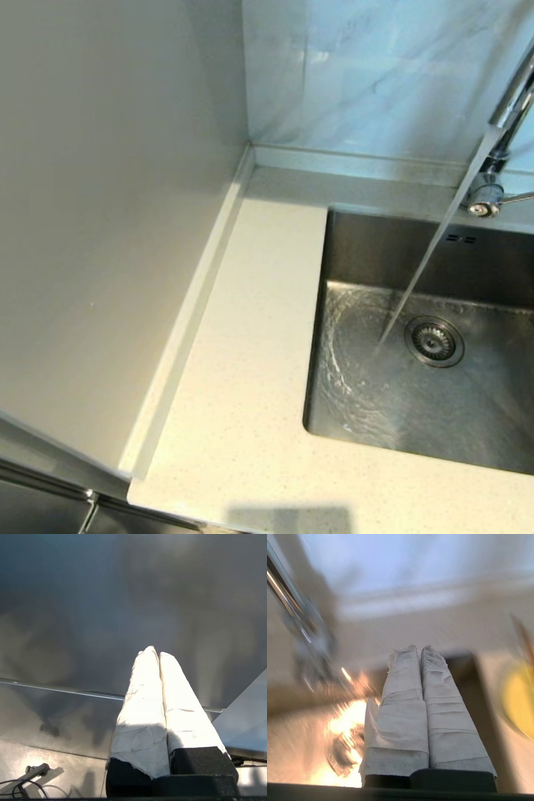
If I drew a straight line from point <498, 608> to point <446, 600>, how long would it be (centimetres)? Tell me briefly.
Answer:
Just about 10.0 cm.
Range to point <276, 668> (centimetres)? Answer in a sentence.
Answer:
It's 37.8 cm away.
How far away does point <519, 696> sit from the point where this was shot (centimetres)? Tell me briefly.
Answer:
37.8 cm from the camera.
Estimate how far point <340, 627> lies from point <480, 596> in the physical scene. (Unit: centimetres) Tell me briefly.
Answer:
Around 25.6 cm.
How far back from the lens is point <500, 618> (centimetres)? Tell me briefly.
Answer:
Somewhere near 43.1 cm.
